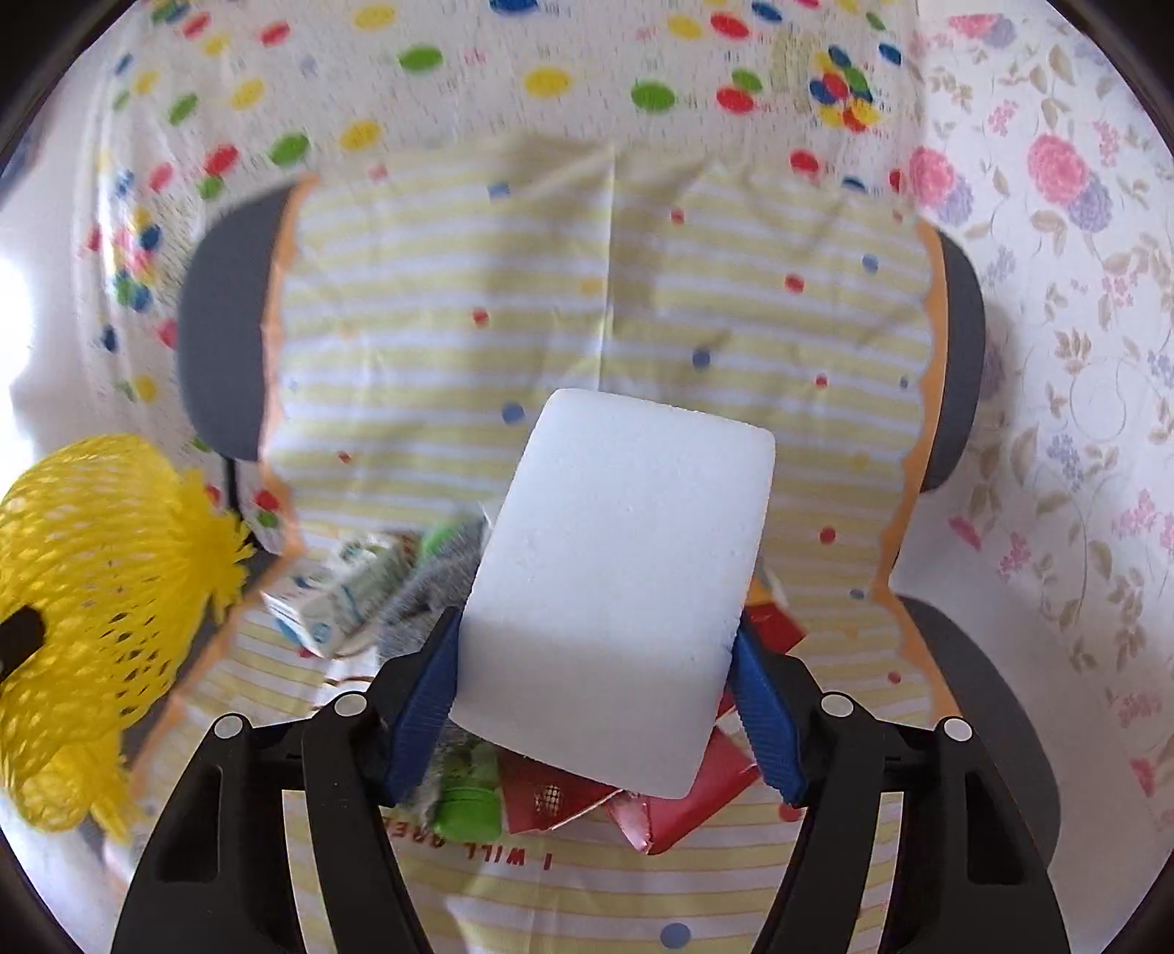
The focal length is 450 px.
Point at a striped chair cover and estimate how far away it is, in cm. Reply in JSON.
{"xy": [661, 294], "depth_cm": 28.6}
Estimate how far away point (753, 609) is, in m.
0.171
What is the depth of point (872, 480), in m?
0.335
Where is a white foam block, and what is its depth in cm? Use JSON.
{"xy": [624, 573], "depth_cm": 10.7}
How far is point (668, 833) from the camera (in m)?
0.174
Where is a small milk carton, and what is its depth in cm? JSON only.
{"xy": [331, 595], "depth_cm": 26.9}
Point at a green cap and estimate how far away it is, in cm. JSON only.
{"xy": [470, 793], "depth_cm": 15.9}
